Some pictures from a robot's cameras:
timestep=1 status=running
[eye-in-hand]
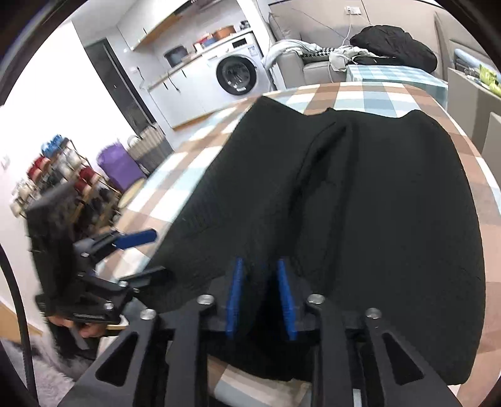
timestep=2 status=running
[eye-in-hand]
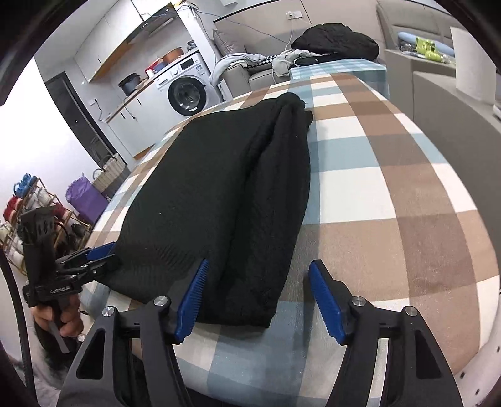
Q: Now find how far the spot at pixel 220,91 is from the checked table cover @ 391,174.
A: About 221.1 cm apart.
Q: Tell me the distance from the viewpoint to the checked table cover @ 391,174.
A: Looks like 15.2 cm.
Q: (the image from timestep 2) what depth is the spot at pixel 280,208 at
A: Somewhere near 15.2 cm.
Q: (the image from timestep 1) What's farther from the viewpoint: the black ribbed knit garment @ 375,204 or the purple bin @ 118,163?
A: Probably the purple bin.
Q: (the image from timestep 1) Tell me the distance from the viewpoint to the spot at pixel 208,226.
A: Close to 19.0 cm.
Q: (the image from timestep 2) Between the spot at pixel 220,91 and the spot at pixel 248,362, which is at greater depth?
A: The more distant is the spot at pixel 220,91.
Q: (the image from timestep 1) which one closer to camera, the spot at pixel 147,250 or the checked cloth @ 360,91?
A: The closer one is the spot at pixel 147,250.
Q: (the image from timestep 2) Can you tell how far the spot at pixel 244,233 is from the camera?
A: Around 15.1 cm.
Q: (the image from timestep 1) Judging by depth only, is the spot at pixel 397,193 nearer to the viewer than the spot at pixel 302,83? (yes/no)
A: yes
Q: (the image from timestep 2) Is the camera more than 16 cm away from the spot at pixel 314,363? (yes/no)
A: no
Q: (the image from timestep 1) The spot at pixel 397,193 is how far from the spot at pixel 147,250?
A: About 32.6 cm apart.
